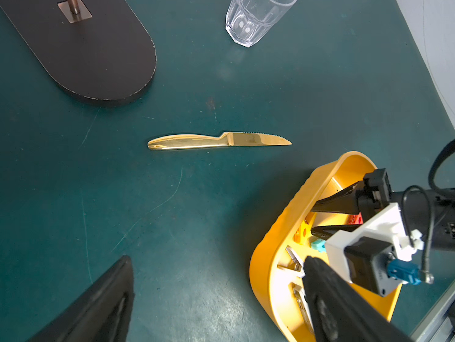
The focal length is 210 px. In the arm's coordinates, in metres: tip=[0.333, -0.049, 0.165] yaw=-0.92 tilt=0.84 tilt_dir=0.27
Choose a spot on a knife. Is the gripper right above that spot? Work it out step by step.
Knife: at (217, 140)
Going straight down, the gripper lands at: (170, 241)
Error right in the picture ≈ 0.055 m
Error up in the picture ≈ 0.119 m
Picture right, in the arm's axes = (cos(yaw), sin(yaw)) = (cos(-0.92), sin(-0.92)) = (0.606, -0.796)
Picture up, in the arm's axes = (-sin(yaw), cos(yaw)) = (0.796, 0.606)
Move = error right * picture right + error up * picture up = 0.055 * (0.606, -0.796) + 0.119 * (0.796, 0.606) = (0.128, 0.028) m
Target = tip + move = (0.333, -0.049) + (0.128, 0.028) = (0.461, -0.021) m
Length of the move = sqrt(0.128^2 + 0.028^2) = 0.131 m
Lined up (within 0.02 m)? 0.131 >= 0.02, so no
